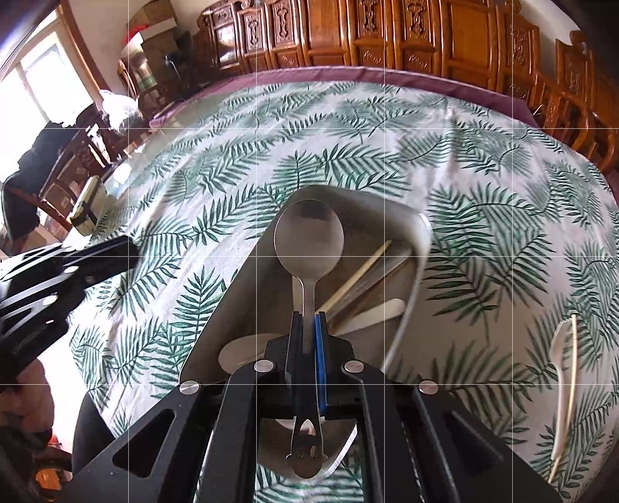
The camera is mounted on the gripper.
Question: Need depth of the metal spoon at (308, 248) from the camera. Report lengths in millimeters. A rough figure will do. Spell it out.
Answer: One hundred forty-two millimetres

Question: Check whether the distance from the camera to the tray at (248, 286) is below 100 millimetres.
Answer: No

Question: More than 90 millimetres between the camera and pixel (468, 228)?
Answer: Yes

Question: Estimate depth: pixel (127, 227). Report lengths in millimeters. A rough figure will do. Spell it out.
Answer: Three hundred forty millimetres

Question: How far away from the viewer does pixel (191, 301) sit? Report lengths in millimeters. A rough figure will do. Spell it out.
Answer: Two hundred thirty-four millimetres

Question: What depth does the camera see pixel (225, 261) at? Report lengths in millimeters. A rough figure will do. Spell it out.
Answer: Two hundred fifty-one millimetres

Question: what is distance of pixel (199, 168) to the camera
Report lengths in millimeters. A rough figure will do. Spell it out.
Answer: Three hundred seventy millimetres

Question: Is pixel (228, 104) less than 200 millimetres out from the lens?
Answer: No

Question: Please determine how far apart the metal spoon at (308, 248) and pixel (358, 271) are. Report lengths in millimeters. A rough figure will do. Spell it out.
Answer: Seventy millimetres

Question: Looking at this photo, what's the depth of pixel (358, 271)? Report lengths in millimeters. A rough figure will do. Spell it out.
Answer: One hundred ninety-six millimetres

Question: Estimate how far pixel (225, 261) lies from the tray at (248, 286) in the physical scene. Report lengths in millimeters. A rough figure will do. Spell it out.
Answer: Eighty-two millimetres

